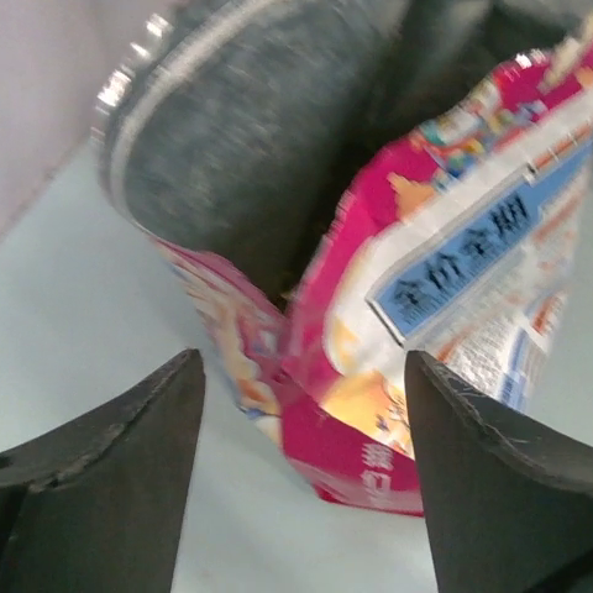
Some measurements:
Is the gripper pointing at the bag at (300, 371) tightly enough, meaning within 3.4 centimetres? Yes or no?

no

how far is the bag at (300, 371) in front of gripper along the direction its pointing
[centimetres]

about 2.7 centimetres

